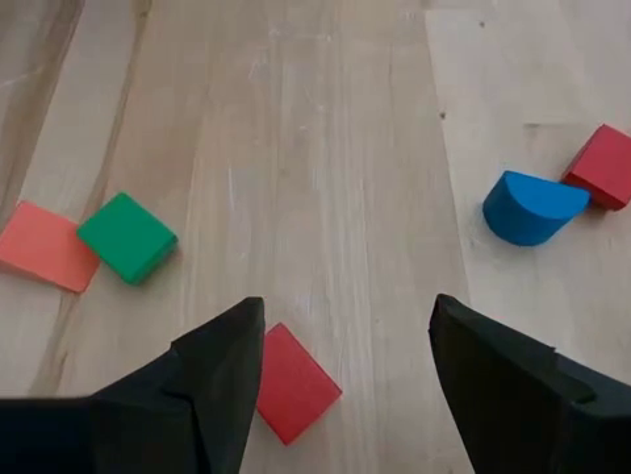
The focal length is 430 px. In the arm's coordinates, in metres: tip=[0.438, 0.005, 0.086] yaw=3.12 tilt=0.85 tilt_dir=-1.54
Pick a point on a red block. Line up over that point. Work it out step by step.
Red block: at (609, 166)
Spot straight below the gripper: (348, 378)
Error right in the image ≈ 0.131 m
Error up in the image ≈ 0.095 m
Image right, in the arm's axes = (cos(yaw), sin(yaw)) = (cos(3.12), sin(3.12)) = (-1.000, 0.022)
Image up, in the arm's axes = (-sin(yaw), cos(yaw)) = (-0.022, -1.000)
Move = error right × image right + error up × image up = 0.131 × (-1.000, 0.022) + 0.095 × (-0.022, -1.000) = (-0.133, -0.092) m
Target = tip + move = (0.438, 0.005) + (-0.133, -0.092) = (0.305, -0.087) m
Length of the move = √((-0.133)² + (-0.092)²) = 0.162 m
Lined up before the move (within 0.02 m)? 0.162 ≥ 0.02, so no
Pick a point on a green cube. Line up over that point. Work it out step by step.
Green cube: at (124, 235)
Spot straight below the gripper: (348, 378)
Error right in the image ≈ -0.101 m
Error up in the image ≈ 0.058 m
Image right, in the arm's axes = (cos(yaw), sin(yaw)) = (cos(3.12), sin(3.12)) = (-1.000, 0.022)
Image up, in the arm's axes = (-sin(yaw), cos(yaw)) = (-0.022, -1.000)
Move = error right × image right + error up × image up = -0.101 × (-1.000, 0.022) + 0.058 × (-0.022, -1.000) = (0.100, -0.060) m
Target = tip + move = (0.438, 0.005) + (0.100, -0.060) = (0.538, -0.055) m
Length of the move = √(0.100² + (-0.060)²) = 0.117 m
Lined up before the move (within 0.02 m)? 0.117 ≥ 0.02, so no
